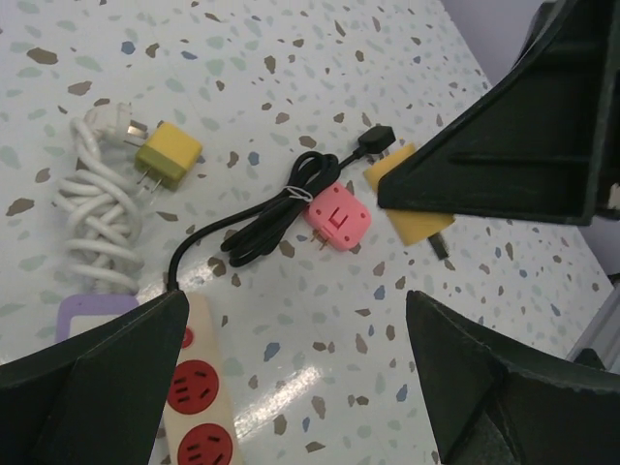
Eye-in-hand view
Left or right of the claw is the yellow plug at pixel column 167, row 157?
left

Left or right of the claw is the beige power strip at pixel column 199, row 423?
left

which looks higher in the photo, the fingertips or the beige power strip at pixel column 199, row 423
the fingertips

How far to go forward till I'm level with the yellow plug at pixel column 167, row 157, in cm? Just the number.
17.9

